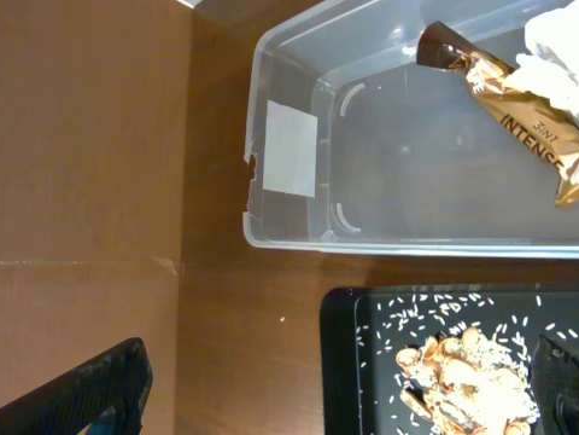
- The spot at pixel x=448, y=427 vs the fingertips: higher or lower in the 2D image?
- The spot at pixel x=448, y=427 is lower in the 2D image.
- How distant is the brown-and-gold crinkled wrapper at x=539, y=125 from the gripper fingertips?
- Estimated at 229 mm.
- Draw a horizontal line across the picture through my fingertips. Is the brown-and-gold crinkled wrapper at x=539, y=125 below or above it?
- The brown-and-gold crinkled wrapper at x=539, y=125 appears above the fingertips in the picture.
